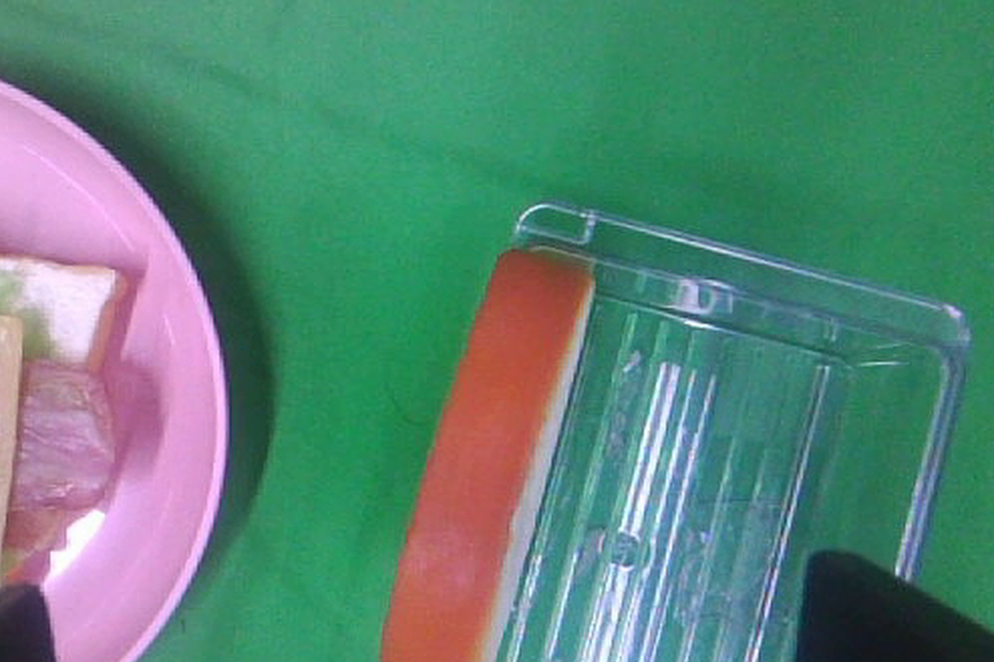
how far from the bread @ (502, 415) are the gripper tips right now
3.0 in.
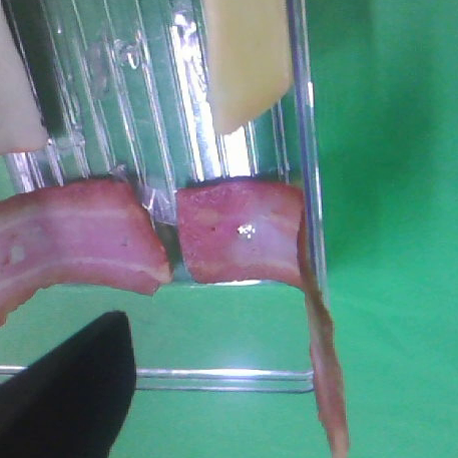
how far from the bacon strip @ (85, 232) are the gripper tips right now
4.7 in.
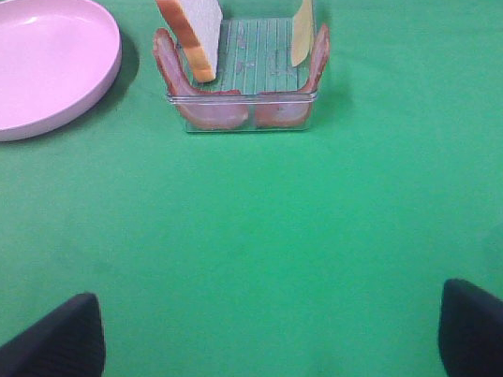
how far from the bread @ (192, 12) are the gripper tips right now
14.8 in.
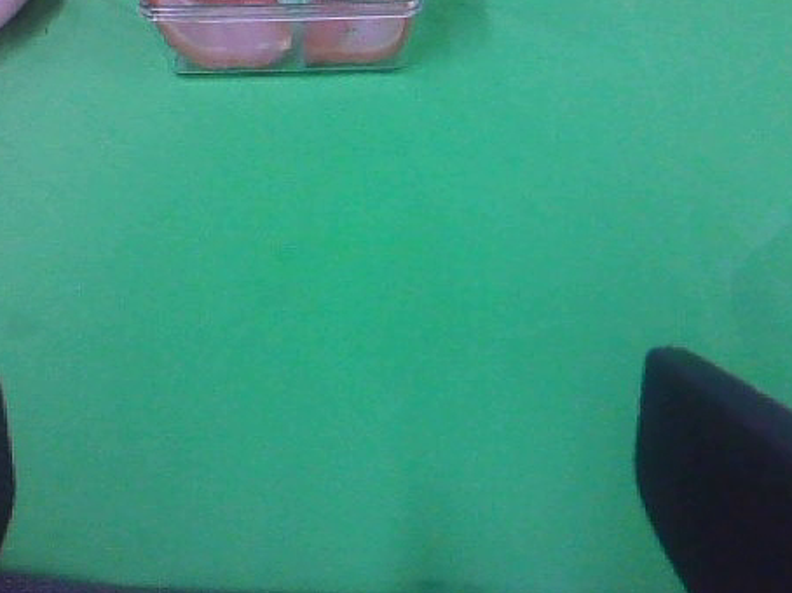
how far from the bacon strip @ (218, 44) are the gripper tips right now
12.6 in.
